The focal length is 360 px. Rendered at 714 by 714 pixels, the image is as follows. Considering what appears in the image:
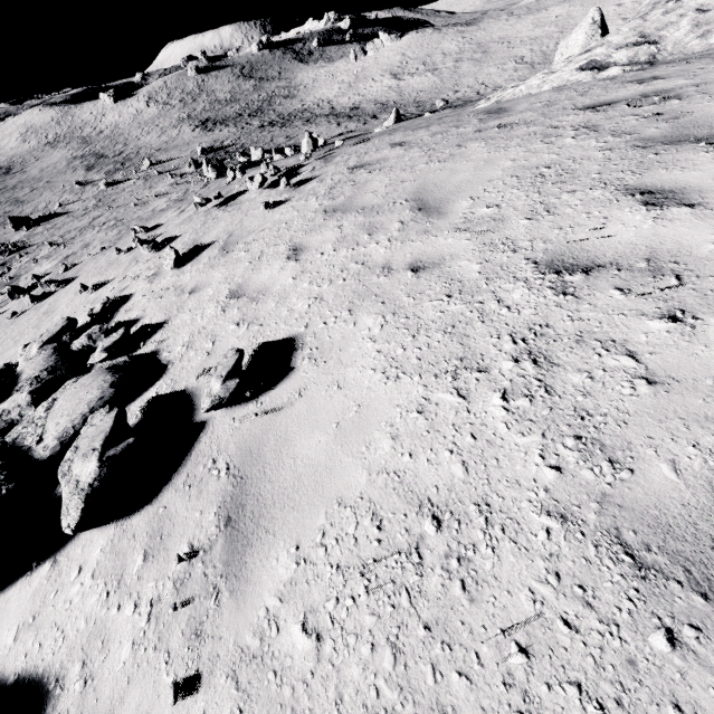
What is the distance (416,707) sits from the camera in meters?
1.50

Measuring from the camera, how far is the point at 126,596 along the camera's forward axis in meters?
2.50

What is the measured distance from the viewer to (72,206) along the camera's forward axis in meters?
38.0

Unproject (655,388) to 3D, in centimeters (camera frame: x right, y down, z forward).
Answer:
(165, 17, 197)

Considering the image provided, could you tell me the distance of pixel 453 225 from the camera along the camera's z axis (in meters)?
4.07

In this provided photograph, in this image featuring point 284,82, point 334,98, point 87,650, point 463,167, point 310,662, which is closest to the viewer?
point 310,662

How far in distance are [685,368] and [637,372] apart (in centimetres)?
22

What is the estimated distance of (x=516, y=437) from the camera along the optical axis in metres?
2.10

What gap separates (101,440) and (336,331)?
2.44 m

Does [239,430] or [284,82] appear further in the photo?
[284,82]

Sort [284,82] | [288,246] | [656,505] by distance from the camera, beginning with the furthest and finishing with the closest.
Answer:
[284,82], [288,246], [656,505]

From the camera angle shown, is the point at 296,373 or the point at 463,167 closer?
the point at 296,373

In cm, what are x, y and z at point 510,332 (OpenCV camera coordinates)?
(114, -18, 266)

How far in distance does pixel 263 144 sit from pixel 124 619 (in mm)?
49229

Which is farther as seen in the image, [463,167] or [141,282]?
[141,282]

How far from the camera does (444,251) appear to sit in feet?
12.4

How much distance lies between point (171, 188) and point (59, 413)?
105 ft

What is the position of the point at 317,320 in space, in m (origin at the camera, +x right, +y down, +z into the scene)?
(-0.42, -0.40, 3.87)

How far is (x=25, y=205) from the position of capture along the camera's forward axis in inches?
1736

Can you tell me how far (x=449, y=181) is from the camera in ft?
16.1

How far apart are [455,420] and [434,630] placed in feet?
3.73

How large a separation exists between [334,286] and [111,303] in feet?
20.5

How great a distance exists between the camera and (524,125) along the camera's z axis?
5622 millimetres
